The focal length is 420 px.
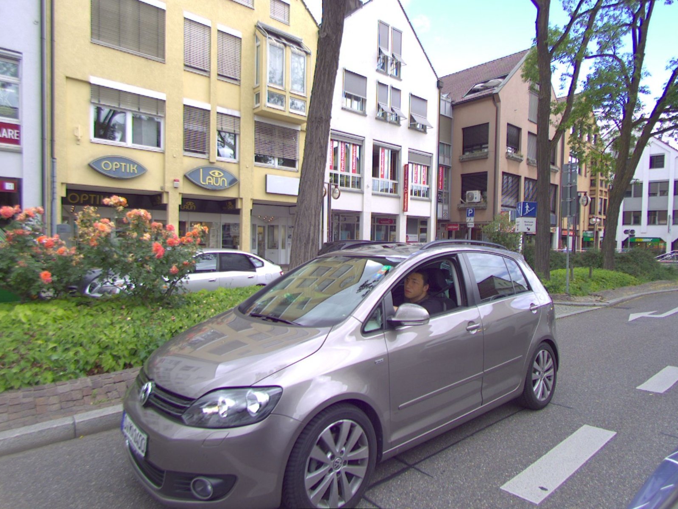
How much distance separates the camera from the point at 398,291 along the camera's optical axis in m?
4.24

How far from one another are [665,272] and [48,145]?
83.0 ft

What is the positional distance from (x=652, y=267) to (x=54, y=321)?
75.0ft

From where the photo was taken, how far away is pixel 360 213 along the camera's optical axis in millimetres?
23823

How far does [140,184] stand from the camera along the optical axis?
52.6ft

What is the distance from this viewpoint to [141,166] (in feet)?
51.9

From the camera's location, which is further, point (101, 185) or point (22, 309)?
point (101, 185)

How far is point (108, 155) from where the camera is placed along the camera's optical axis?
1515 centimetres

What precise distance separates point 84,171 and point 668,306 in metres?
18.6

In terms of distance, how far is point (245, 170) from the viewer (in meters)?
18.7

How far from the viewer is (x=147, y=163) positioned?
16177mm

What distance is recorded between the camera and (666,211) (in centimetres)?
4968

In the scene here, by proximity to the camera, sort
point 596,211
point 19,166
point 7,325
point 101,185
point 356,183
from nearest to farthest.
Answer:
point 7,325, point 19,166, point 101,185, point 356,183, point 596,211

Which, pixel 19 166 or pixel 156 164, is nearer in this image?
pixel 19 166

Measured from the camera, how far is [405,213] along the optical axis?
1020 inches

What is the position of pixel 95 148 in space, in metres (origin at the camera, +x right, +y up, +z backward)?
(-8.70, 3.66, -15.01)

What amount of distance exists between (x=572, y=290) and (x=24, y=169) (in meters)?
17.5

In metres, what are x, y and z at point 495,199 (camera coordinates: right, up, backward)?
(10.64, 3.55, -28.40)

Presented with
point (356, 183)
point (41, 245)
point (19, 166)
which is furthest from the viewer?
point (356, 183)

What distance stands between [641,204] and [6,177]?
6116cm

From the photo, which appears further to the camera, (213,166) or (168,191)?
(213,166)

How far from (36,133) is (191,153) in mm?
5198

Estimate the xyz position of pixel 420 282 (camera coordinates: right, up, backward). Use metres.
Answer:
(0.70, -0.23, -3.57)
